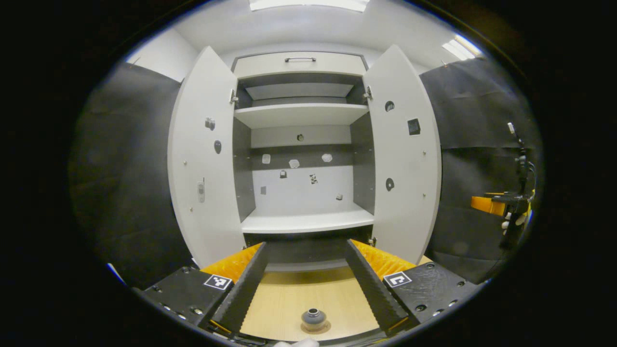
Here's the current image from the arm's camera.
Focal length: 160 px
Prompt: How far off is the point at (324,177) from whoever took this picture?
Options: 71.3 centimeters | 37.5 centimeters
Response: 71.3 centimeters

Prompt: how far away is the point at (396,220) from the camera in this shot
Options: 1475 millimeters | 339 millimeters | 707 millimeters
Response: 339 millimeters

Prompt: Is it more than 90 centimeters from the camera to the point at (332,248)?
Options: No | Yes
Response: No

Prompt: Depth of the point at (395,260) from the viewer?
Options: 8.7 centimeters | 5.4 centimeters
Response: 8.7 centimeters

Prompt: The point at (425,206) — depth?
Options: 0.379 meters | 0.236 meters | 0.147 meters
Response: 0.236 meters

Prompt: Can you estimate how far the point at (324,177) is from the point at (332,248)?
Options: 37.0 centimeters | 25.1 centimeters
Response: 37.0 centimeters

